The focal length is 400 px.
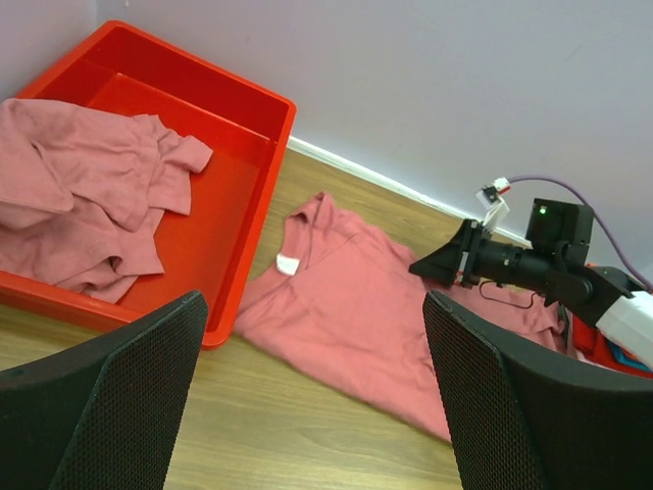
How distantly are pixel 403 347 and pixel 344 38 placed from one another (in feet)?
1.496

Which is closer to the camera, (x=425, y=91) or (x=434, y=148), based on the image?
(x=425, y=91)

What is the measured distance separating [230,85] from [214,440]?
0.498 metres

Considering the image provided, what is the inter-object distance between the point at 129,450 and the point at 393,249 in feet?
1.915

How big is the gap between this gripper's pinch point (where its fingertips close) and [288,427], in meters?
0.330

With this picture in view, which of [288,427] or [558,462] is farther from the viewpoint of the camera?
[288,427]

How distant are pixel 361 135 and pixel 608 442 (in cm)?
69.7

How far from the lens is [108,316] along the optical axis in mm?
340

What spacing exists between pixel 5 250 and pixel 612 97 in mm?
821

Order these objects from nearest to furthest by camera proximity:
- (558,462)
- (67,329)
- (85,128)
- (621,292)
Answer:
(558,462) < (67,329) < (621,292) < (85,128)

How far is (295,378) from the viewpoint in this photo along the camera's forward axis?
1.517ft

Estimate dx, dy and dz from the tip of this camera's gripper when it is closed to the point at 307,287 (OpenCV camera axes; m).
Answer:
(-0.022, 0.031, 0.385)

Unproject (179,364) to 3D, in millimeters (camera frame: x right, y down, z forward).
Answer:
(-47, 36, 124)

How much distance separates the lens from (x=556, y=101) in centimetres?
63.5

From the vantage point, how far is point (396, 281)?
618mm

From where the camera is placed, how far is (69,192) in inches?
14.49

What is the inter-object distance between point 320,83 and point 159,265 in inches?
15.33

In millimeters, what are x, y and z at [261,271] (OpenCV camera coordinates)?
(-89, 28, 529)

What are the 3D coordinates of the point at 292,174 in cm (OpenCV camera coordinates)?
(-6.1, -12.5, 66.2)

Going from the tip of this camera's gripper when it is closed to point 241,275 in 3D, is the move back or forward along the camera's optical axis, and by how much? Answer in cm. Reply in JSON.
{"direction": "forward", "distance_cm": 26.9}

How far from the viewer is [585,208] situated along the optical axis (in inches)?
19.51

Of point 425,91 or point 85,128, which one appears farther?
point 425,91

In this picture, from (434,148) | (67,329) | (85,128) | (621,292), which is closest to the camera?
(67,329)

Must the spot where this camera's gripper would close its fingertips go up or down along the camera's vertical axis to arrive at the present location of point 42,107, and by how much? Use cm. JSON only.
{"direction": "up", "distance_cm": 16.7}

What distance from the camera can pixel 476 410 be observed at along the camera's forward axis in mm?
98

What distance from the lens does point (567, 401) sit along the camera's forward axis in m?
0.060

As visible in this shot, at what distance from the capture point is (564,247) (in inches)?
19.75
